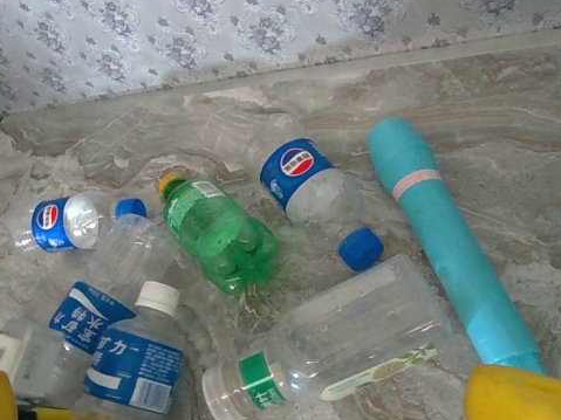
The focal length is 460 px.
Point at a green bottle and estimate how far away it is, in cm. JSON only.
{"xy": [217, 231], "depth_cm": 35.7}
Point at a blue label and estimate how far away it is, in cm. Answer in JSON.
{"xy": [127, 362], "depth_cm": 30.6}
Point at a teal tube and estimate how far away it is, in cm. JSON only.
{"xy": [451, 246], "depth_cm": 30.4}
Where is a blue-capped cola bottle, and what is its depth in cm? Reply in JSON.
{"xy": [310, 183], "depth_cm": 35.3}
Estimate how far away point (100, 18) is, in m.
0.56
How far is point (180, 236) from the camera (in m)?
0.39
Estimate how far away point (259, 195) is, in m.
0.44
